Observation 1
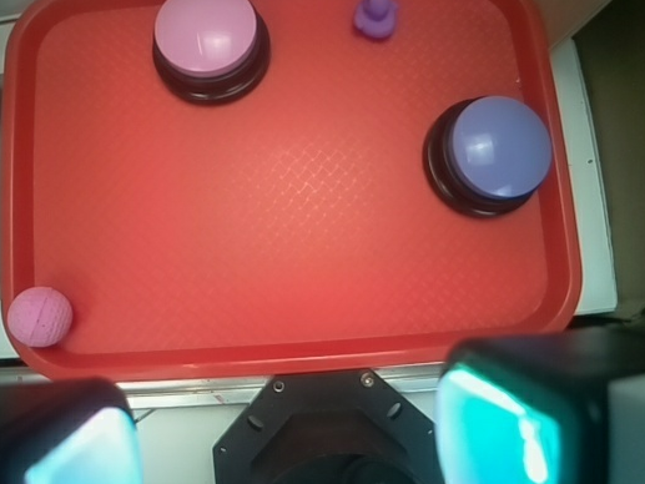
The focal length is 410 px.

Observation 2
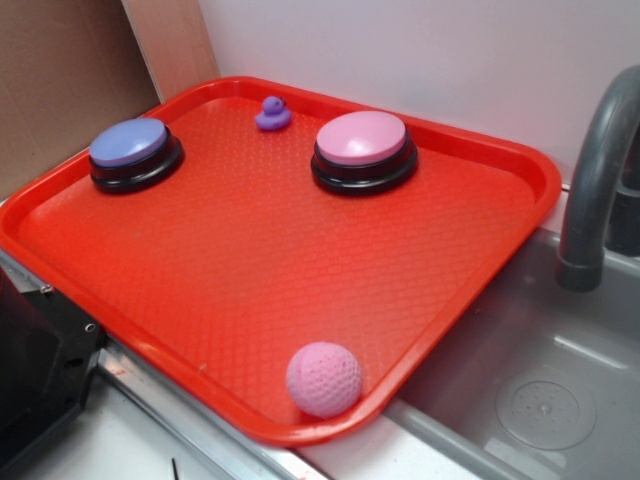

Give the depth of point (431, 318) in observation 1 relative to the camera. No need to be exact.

314 millimetres

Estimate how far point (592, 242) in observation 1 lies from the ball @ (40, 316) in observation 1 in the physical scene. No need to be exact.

427 millimetres

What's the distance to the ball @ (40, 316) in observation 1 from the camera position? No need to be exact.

267 millimetres

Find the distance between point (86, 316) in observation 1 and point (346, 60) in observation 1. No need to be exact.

285 millimetres

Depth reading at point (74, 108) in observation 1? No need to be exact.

315 millimetres

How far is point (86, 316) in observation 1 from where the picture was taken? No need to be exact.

296 millimetres

